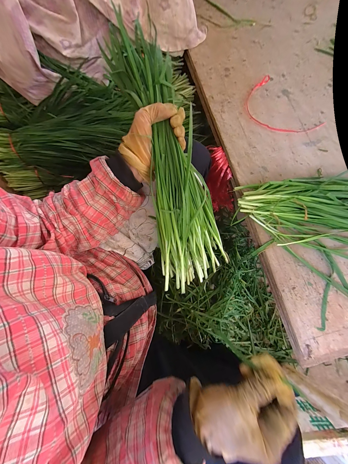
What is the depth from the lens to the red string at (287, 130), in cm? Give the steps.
Opposite edges: (254, 85), (311, 131)
Actual size across the view ≈ 17.9 cm
Size in pixels = √((311 - 254)² + (131 - 85)²) = 73 px
Focal length ≈ 180 px
Depth = focal length × actual size / size in pixels = 180 × 17.9 / 73 = 44.1 cm
